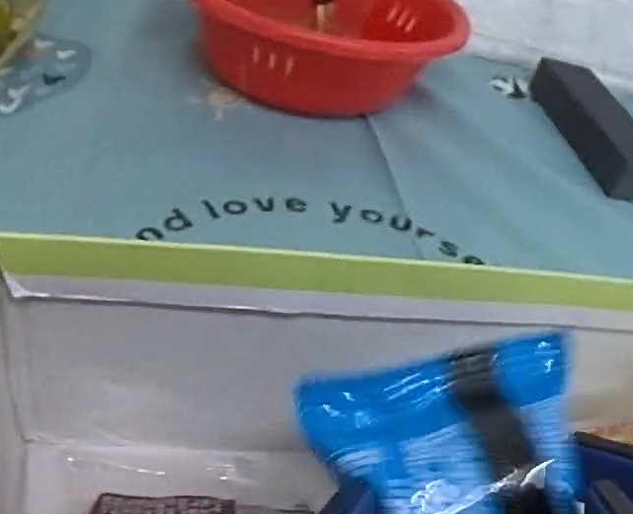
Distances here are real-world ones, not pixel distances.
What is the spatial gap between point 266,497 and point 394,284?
8.7 centimetres

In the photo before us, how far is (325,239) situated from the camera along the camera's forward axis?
1.168 feet

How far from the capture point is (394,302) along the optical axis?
0.213 metres

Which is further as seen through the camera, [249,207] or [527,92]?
[527,92]

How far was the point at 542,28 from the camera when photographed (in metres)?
0.579

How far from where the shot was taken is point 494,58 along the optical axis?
589 millimetres

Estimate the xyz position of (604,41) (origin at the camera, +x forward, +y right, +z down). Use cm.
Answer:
(59.0, 24.3, -19.4)

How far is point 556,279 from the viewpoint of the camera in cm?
21.9

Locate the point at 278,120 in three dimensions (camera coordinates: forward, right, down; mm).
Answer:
(431, -24, -80)

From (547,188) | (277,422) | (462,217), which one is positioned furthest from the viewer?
(547,188)

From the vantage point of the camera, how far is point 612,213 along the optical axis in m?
0.444

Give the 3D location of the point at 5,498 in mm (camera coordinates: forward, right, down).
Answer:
(192, -93, 66)

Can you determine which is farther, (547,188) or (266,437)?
(547,188)

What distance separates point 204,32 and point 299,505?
0.299 metres

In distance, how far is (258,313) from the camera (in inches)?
8.22

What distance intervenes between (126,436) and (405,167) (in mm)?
244

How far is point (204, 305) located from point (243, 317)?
0.012 metres

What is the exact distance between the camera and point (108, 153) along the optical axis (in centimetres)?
37.3

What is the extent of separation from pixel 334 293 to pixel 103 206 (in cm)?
17.5

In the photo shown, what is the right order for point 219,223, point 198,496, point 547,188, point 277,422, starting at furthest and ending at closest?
point 547,188 > point 219,223 > point 277,422 > point 198,496

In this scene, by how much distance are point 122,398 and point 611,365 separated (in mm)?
170

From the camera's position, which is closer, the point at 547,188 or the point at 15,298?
the point at 15,298

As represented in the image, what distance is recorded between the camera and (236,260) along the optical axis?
0.197 meters
